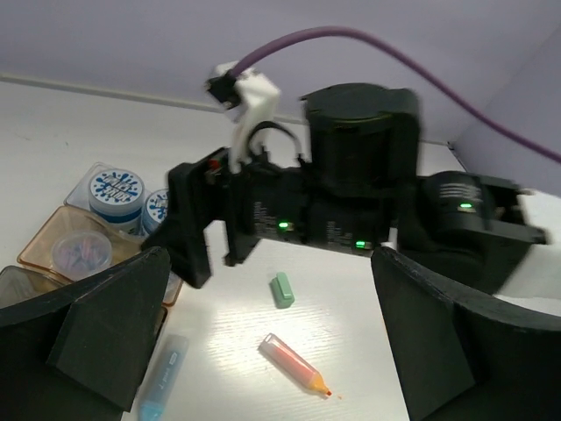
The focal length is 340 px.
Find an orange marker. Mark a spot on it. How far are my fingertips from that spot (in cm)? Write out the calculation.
Where the fingertips would meet: at (269, 252), depth ≈ 14.9 cm
Orange marker: at (272, 346), depth ≈ 42.5 cm
Forward = object depth - fingertip depth = 42.5 - 14.9 = 27.6 cm
Right of the fingertips ≈ -0.8 cm
Down from the fingertips ≈ 14.7 cm
Straight-line distance = √(forward² + right² + down²) = √(27.6² + (-0.8)² + 14.7²) = 31.3 cm
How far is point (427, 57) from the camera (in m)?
0.77
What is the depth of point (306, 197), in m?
0.23
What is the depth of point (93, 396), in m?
0.09
